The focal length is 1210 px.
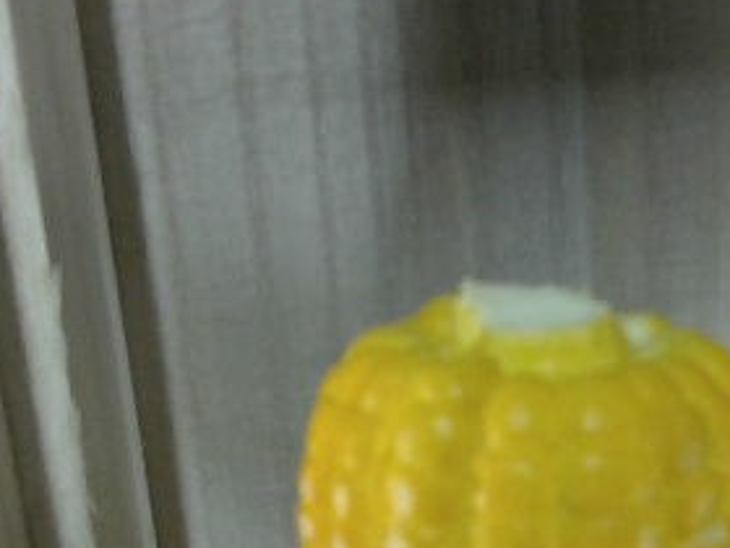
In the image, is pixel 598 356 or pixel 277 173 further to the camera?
pixel 277 173

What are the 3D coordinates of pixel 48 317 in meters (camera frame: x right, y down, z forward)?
(-0.040, 0.006, 0.155)

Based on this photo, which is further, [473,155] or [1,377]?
[473,155]

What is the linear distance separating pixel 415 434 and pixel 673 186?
0.099 meters

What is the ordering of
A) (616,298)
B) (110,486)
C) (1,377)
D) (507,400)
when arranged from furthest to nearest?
(616,298), (110,486), (1,377), (507,400)

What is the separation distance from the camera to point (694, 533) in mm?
104

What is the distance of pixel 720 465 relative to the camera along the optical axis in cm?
10.7

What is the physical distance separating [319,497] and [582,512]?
2.8cm

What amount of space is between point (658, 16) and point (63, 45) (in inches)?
3.44

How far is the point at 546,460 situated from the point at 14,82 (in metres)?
0.083

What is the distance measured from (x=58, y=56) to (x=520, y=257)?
2.94 inches

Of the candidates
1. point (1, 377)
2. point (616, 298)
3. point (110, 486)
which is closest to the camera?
point (1, 377)

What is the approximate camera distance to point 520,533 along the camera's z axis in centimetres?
10.2

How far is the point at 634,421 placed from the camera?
105 millimetres

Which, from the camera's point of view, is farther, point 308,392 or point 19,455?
point 308,392

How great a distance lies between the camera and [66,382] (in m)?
0.157

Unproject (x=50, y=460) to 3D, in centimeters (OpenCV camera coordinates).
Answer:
(-4.1, 2.4, 15.7)

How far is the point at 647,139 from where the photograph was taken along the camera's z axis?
0.189 metres

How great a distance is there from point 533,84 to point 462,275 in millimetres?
31

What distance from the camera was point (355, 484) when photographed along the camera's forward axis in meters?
0.111

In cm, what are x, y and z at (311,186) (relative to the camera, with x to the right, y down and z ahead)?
(-0.8, -1.3, 19.0)

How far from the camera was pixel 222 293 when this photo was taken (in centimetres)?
19.2

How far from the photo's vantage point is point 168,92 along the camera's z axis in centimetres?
18.7
